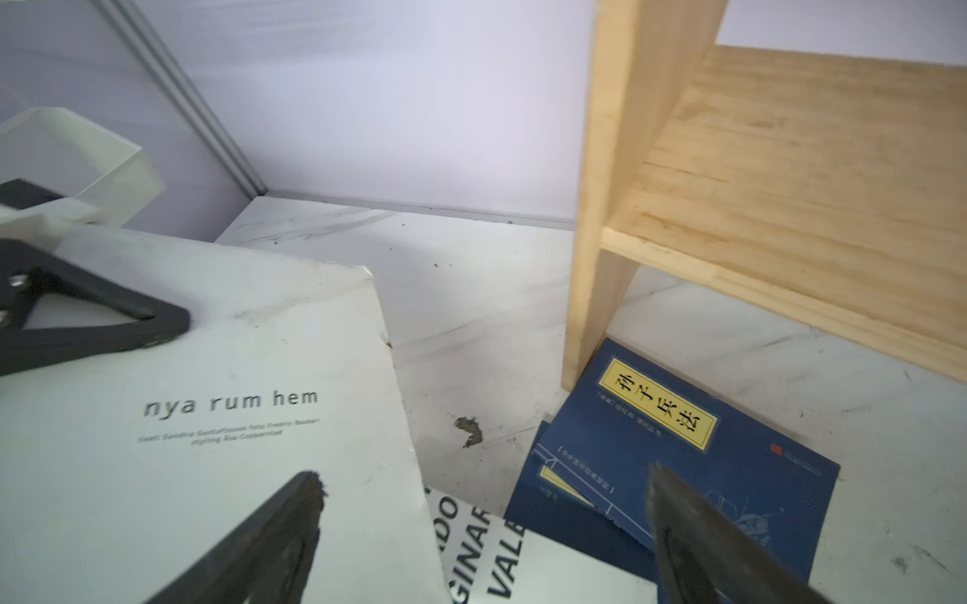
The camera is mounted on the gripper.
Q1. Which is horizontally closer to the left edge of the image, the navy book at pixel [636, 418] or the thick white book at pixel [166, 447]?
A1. the thick white book

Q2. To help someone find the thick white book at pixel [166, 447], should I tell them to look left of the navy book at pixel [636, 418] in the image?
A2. yes

